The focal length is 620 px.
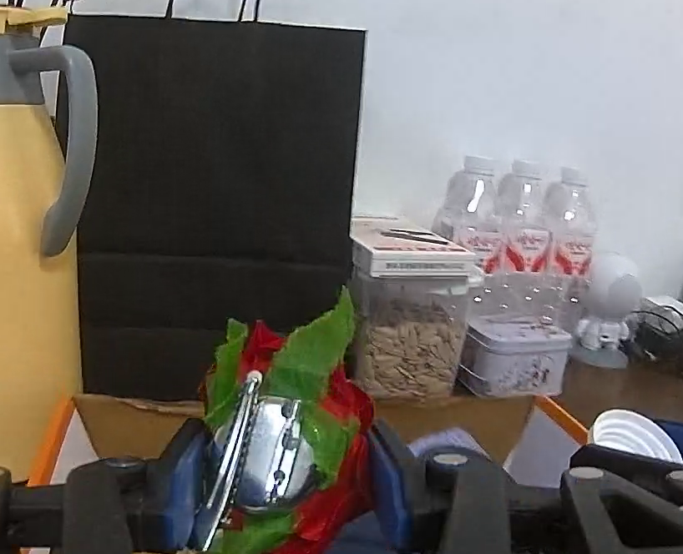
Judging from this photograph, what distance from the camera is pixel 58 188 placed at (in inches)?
14.15

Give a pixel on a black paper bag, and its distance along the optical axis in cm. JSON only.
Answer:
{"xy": [218, 199], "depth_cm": 50.7}

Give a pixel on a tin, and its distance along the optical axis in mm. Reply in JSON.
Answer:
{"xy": [514, 358], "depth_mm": 589}

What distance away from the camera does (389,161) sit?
65.3 centimetres

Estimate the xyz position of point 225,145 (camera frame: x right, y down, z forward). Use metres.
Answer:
(-0.094, -0.108, 0.498)

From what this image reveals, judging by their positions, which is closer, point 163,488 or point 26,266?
point 163,488

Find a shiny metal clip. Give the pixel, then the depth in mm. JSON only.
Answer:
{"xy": [293, 450], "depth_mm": 131}

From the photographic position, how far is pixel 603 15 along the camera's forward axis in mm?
669

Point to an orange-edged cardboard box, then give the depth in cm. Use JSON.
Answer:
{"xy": [143, 416], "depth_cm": 37.1}

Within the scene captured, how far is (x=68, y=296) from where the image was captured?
38.6cm

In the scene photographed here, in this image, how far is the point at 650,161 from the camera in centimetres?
73.9

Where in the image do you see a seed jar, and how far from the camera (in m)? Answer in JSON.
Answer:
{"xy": [410, 341], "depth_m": 0.561}

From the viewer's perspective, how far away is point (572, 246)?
67.6 cm

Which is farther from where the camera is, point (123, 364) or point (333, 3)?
point (333, 3)

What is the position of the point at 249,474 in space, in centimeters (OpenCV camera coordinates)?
(-1.9, 4.2, 12.8)

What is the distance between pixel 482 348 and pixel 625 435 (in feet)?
1.281

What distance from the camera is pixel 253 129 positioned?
0.499 meters

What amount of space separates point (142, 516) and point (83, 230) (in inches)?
17.24

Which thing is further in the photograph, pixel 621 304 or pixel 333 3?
pixel 621 304

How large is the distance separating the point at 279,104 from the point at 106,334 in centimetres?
24.3

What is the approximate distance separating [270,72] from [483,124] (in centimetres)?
28.0

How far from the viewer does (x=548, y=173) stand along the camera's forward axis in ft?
2.306
